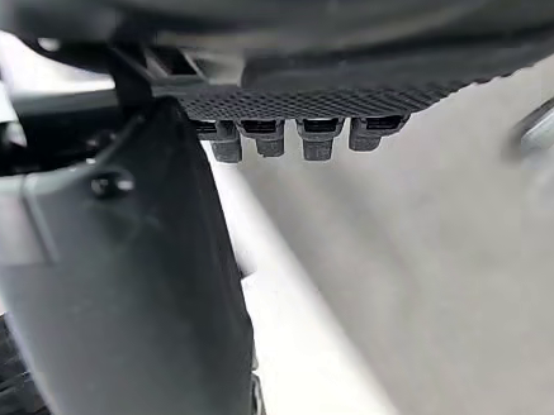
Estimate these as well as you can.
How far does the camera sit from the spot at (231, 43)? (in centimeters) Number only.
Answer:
5.0
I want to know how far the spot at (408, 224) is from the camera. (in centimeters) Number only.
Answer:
69.9
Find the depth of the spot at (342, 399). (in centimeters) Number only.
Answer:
84.7
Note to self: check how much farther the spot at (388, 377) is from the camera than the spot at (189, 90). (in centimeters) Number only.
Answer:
84.1
